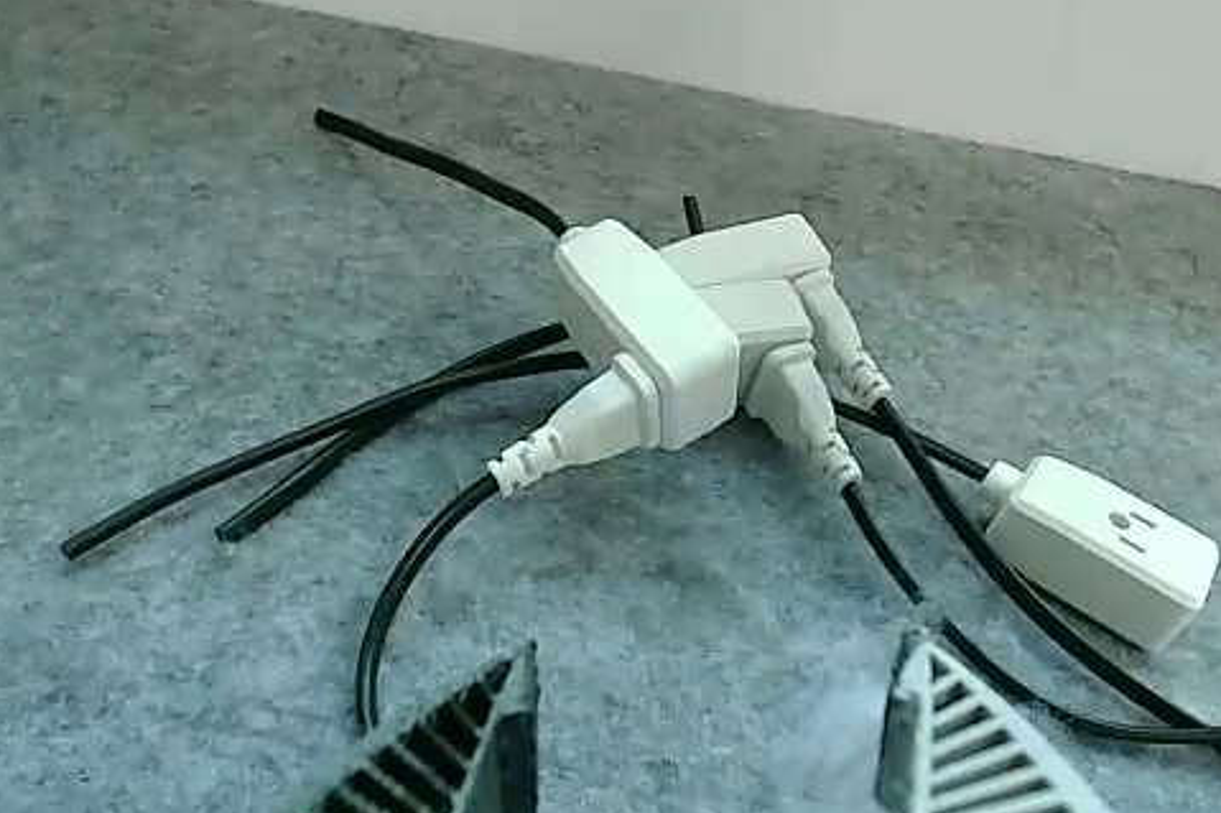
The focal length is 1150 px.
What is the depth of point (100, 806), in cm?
19.3
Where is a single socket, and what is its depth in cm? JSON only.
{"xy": [1099, 546], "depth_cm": 26.3}
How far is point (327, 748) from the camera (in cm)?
20.9
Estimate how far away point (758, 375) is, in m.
0.28
